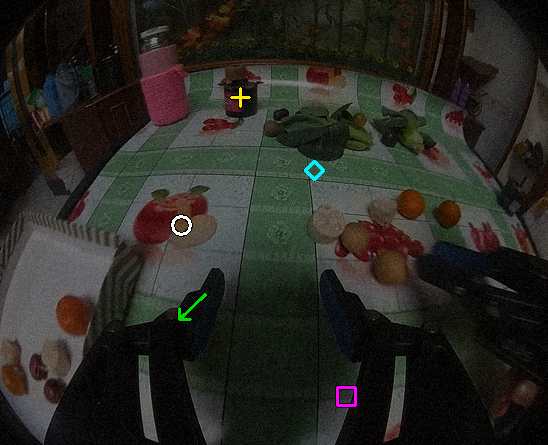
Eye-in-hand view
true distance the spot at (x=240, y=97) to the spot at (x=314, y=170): 0.183m.
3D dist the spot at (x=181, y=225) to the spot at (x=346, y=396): 0.191m.
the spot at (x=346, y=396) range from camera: 0.097m.
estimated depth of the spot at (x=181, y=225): 0.180m.
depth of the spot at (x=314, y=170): 0.231m.
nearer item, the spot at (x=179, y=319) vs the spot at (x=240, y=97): The spot at (x=179, y=319).
